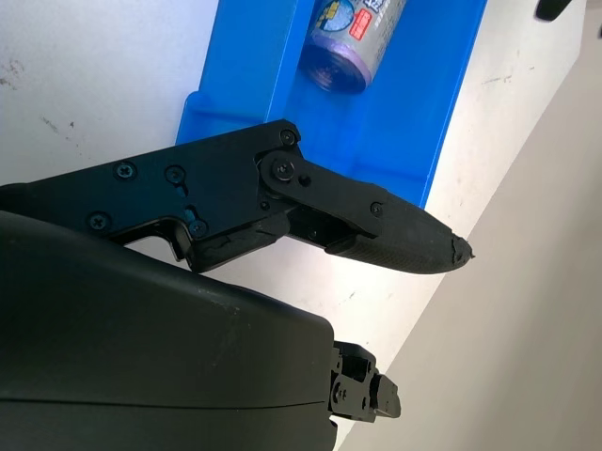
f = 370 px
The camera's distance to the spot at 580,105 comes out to 0.657 m.
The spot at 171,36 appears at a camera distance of 0.186 m.
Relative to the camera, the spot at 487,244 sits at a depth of 0.599 m.
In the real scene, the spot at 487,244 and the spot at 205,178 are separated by 0.608 m, point to point.
